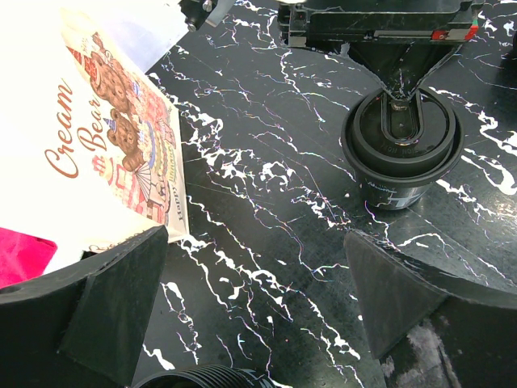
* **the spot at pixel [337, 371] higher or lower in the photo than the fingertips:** lower
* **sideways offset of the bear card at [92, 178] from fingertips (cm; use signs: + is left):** 14
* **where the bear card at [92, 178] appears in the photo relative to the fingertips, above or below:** above
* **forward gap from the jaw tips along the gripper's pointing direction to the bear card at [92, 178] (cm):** 10
